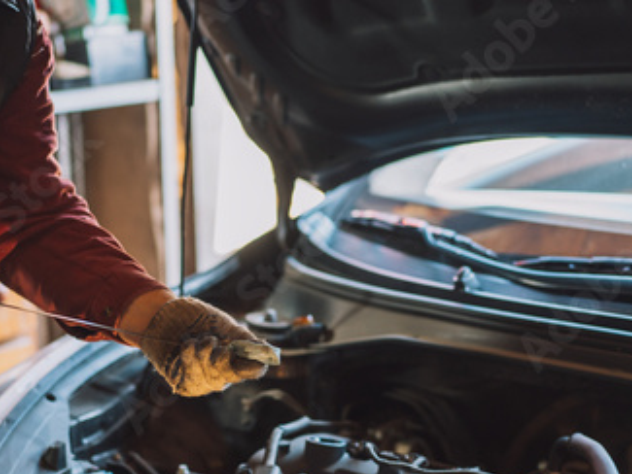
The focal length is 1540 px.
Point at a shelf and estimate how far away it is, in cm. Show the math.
Location: (104, 96)
Endpoints: (55, 101), (158, 90)
Size in the image = √((158 - 55)² + (101 - 90)²) = 104 px
Real size ≈ 27.9 cm
Depth = focal length × real size / size in the image = 1540 × 27.9 / 104 = 413.1 cm
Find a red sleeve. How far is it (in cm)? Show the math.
Location: (45, 214)
Endpoints: (6, 101), (92, 335)
Size in the image = √((92 - 6)² + (335 - 101)²) = 249 px
Real size ≈ 37.5 cm
Depth = focal length × real size / size in the image = 1540 × 37.5 / 249 = 231.9 cm
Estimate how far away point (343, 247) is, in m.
2.735
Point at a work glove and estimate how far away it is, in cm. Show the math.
Location: (197, 348)
Endpoints: (150, 323), (259, 377)
Size in the image = √((259 - 150)² + (377 - 323)²) = 122 px
Real size ≈ 17.0 cm
Depth = focal length × real size / size in the image = 1540 × 17.0 / 122 = 214.6 cm
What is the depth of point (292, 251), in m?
2.797
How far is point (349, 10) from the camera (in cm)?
240.9
